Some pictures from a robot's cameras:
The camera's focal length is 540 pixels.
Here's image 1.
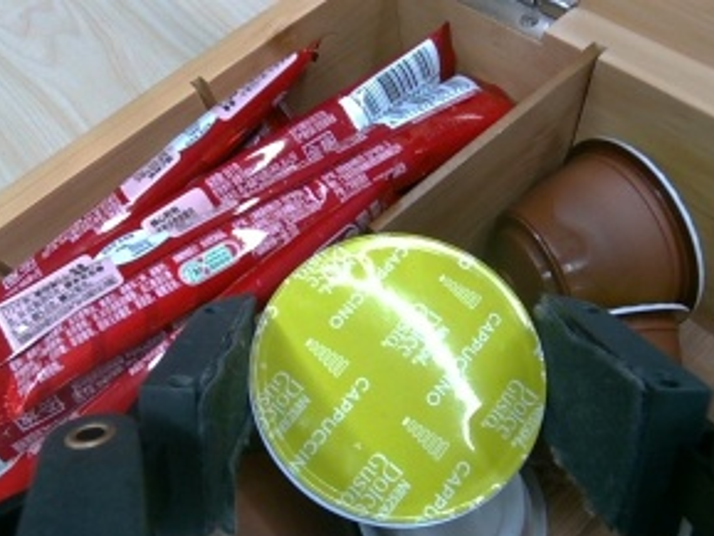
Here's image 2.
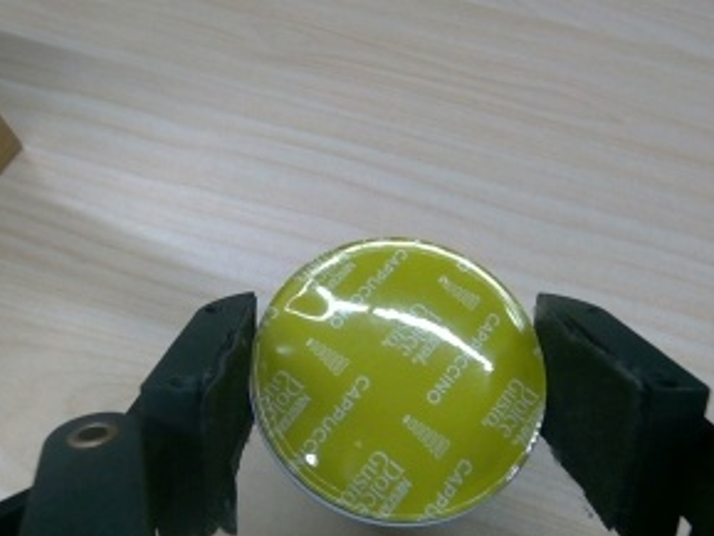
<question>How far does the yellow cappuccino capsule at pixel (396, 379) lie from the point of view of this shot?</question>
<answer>About 0.083 m</answer>
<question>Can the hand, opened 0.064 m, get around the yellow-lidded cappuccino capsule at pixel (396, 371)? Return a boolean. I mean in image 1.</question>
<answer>True</answer>
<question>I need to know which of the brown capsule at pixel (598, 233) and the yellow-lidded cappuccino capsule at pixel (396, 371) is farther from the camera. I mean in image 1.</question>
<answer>The brown capsule</answer>
